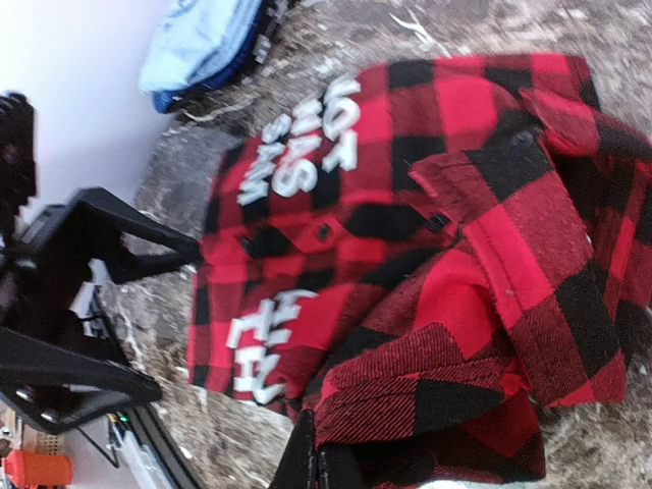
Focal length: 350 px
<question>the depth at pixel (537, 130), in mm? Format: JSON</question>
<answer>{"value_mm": 161}</answer>
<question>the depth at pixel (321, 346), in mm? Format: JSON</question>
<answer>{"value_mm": 168}</answer>
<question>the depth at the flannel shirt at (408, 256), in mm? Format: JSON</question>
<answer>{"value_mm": 196}</answer>
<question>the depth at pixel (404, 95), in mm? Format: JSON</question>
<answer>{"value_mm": 222}</answer>
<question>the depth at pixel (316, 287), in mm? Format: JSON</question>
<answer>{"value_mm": 222}</answer>
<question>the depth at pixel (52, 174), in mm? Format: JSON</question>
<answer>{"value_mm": 522}</answer>
